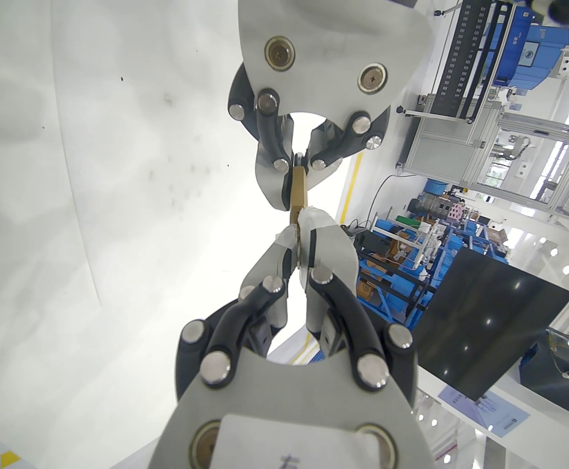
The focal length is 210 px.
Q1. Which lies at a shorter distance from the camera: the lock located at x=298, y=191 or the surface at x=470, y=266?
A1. The lock located at x=298, y=191 is the nearer one.

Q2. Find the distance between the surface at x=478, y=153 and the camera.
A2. 232.5 centimetres from the camera.

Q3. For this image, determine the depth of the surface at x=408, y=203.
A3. Roughly 480.1 centimetres from the viewpoint.

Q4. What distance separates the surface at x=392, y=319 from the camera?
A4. Roughly 285.8 centimetres from the viewpoint.

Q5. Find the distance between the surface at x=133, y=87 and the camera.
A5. I'd estimate 15.4 centimetres.

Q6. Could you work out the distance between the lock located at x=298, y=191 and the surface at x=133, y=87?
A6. Close to 15.3 centimetres.

